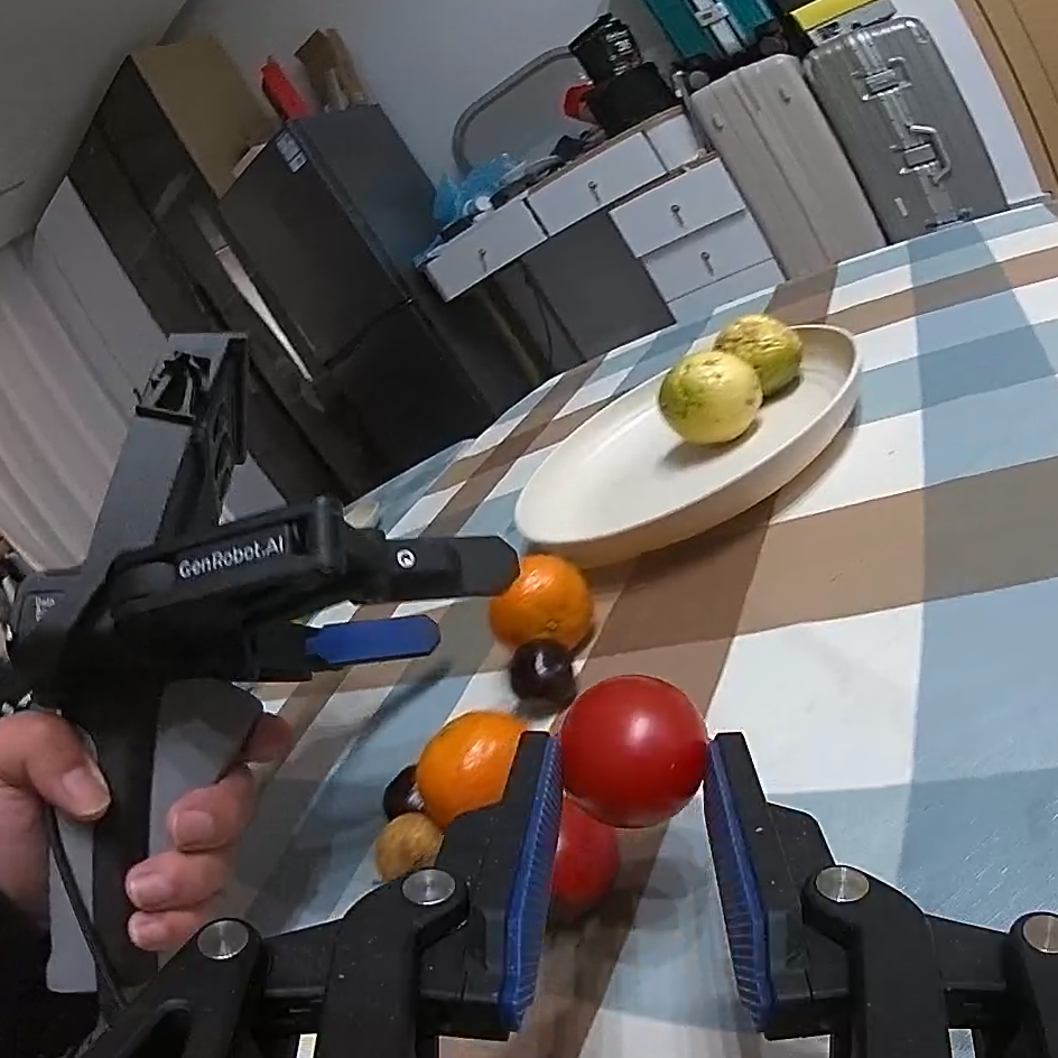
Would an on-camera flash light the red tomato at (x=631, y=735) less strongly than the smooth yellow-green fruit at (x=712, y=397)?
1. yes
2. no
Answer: 2. no
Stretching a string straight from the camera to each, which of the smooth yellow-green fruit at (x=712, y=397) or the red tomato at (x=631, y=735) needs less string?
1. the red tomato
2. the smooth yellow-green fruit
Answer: 1. the red tomato
